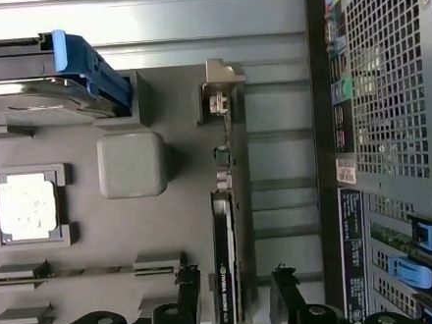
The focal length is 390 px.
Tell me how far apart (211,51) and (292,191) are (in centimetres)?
13.1

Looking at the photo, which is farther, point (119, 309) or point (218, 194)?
point (119, 309)

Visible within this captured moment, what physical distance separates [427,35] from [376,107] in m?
0.063

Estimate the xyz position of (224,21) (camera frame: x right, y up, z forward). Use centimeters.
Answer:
(0.7, 11.4, 31.3)

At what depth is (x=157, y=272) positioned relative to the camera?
28.5 cm

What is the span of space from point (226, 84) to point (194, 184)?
12.5 cm

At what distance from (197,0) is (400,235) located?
231 millimetres

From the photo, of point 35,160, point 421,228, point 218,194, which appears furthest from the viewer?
point 35,160

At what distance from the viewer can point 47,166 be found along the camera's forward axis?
0.296 meters

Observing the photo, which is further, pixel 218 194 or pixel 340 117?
pixel 340 117

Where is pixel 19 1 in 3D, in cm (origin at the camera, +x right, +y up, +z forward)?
(-15.9, 13.0, 31.3)

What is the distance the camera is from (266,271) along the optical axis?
316 millimetres

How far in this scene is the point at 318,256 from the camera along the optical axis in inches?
12.39

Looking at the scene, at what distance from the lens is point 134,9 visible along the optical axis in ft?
1.025

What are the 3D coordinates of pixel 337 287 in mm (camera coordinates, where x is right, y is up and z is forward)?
(96, -99, 303)

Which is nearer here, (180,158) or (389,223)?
(389,223)

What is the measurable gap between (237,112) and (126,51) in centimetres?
10.3

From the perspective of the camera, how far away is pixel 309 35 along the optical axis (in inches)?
11.74

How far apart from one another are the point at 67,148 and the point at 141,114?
7.6 cm

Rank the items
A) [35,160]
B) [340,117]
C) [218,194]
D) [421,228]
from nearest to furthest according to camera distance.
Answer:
[421,228]
[218,194]
[340,117]
[35,160]

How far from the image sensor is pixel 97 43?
1.025 feet

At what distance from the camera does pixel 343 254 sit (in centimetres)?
30.1

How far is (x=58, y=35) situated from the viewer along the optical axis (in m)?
0.148
